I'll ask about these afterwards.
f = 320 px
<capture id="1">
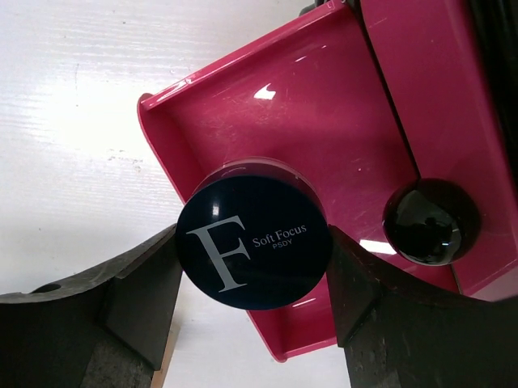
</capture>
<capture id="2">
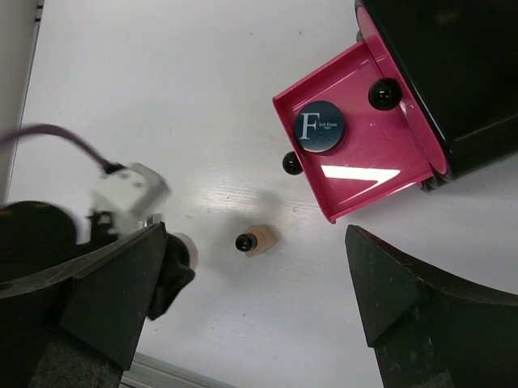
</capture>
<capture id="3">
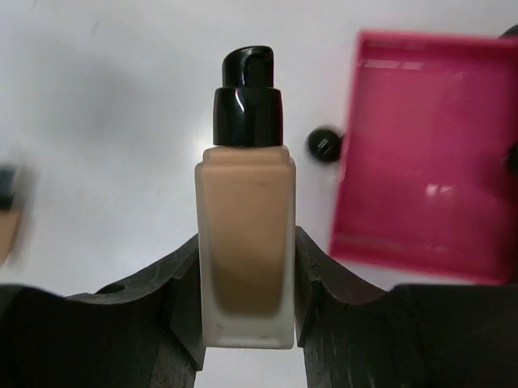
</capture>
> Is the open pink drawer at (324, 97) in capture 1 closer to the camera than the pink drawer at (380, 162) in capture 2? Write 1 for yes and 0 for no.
1
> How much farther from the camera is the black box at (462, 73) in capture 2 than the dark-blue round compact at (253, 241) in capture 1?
5.0 in
